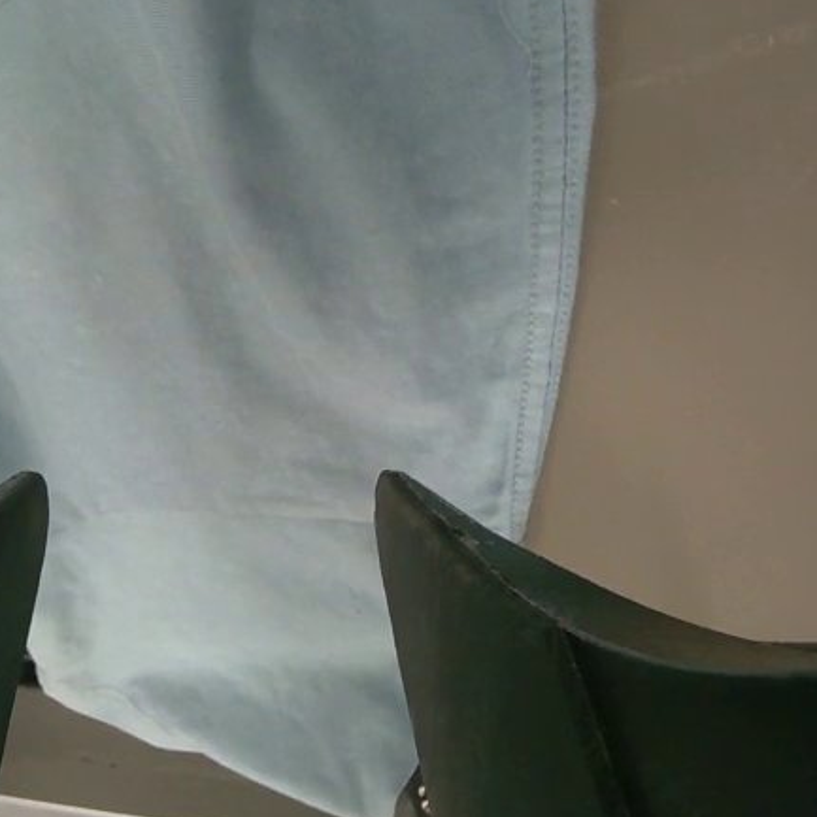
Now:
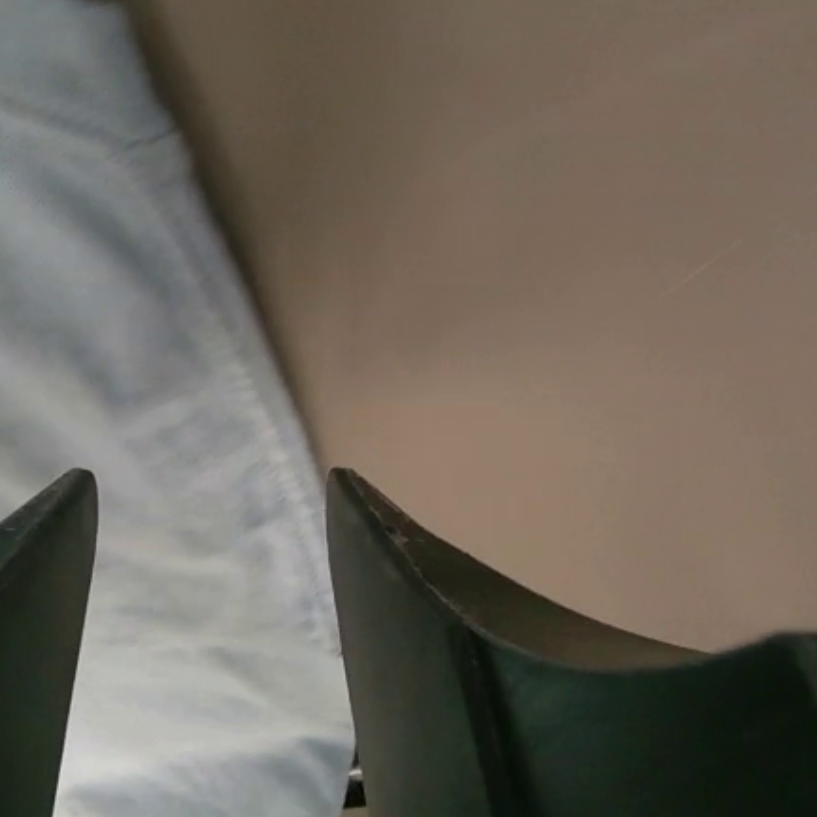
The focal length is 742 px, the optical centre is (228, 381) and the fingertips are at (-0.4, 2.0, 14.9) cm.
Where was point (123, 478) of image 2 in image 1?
[393, 293]
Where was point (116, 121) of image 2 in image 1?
out of view
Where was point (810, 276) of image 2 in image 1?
out of view
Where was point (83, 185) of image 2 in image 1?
out of view
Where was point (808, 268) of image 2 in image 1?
out of view
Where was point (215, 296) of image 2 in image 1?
[566, 113]
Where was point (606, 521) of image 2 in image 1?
out of view
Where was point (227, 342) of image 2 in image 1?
[555, 165]
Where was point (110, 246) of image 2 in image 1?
[488, 40]
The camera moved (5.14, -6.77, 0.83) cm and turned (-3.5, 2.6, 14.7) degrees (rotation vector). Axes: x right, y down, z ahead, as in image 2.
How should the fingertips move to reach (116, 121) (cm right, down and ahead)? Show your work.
Same point in image 1: out of view, so can't triangulate
Depth ≈ 13.0 cm
Right of the camera = (x − centre x) × depth ÷ focal length = (116 − 228) × 13.0 ÷ 742 = -2.0 cm
Down from the camera = (y − centre y) × depth ÷ focal length = (121 − 381) × 13.0 ÷ 742 = -4.6 cm
Offset = (right, down, depth) − fingertips = (-2.0, -4.6, 13.0) − (-0.4, 2.0, 14.9) = (-1.6, -6.6, -1.9) cm
Would closing now pinch that exact spot? no
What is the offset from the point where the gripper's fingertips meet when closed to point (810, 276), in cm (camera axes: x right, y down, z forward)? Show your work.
Same point in image 1: out of view, so can't triangulate
Depth ≈ 13.4 cm
Right of the camera ≈ 10.7 cm
Down from the camera ≈ -1.9 cm
Offset = (right, down, depth) − fingertips = (10.7, -1.9, 13.4) − (-0.4, 2.0, 14.9) = (11.1, -3.9, -1.5) cm
Would closing now pinch that exact spot? no
